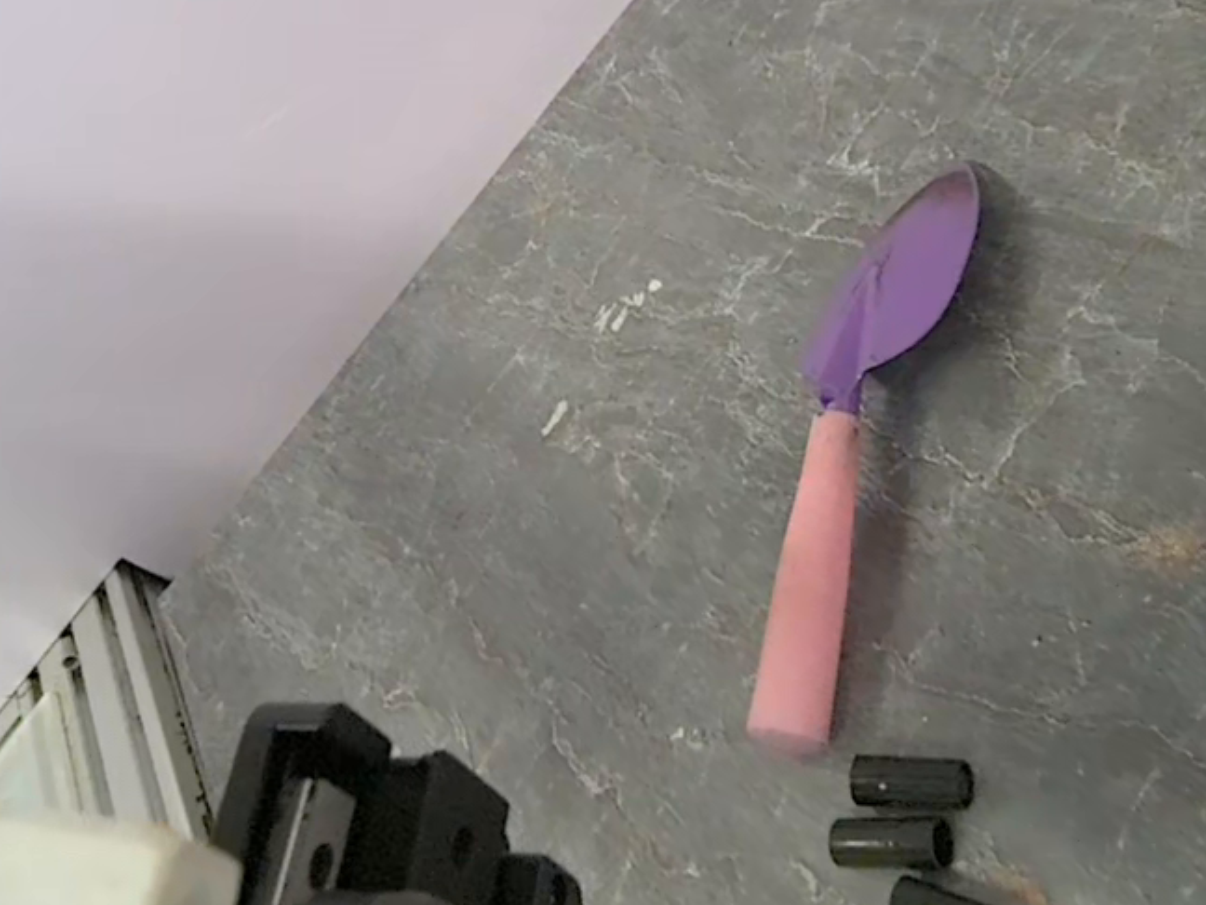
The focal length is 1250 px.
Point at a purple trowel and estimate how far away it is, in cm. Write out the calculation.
Pixel: (899, 291)
Edges: (760, 741), (920, 190)
Size in pixels = sqrt((920 - 760)^2 + (741 - 190)^2) = 574 px
Actual size: about 19.7 cm
Depth = focal length * actual size / size in pixels = 1250 * 19.7 / 574 = 42.9 cm
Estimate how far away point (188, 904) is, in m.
0.091
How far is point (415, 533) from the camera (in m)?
0.562
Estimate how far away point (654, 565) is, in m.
0.469
